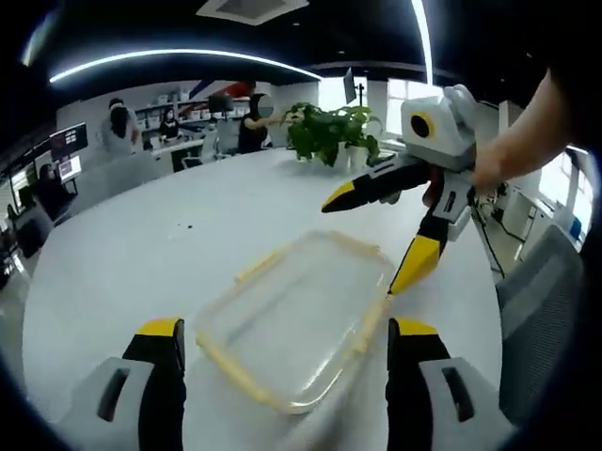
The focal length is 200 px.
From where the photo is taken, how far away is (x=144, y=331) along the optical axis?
0.07 m

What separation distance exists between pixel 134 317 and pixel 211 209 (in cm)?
31.6

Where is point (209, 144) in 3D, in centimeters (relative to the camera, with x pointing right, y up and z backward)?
(-127.3, 124.8, -260.7)

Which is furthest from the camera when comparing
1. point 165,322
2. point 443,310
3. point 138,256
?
point 138,256

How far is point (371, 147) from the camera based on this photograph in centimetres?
66.5

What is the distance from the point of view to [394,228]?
381 millimetres

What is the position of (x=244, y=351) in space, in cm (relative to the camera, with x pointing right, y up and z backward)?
(-5.0, -12.4, -16.7)

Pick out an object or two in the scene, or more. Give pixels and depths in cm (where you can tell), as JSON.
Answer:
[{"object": "clear plastic container", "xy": [296, 319]}, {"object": "grey chair", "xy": [541, 319]}, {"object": "potted plant", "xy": [329, 132], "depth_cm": 61.8}, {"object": "white table", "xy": [141, 254], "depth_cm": 29.0}]

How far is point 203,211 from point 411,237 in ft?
1.53

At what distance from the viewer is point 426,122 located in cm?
13.7

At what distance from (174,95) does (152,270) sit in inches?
238.00

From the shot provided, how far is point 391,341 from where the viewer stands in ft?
0.28

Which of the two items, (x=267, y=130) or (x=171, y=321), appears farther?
(x=267, y=130)

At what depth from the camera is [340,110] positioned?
2.096ft

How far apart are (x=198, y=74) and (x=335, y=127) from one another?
572.7 centimetres

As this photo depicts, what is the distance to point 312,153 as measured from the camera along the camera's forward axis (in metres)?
0.79

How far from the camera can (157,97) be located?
3.53m

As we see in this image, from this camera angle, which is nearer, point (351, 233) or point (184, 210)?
point (351, 233)
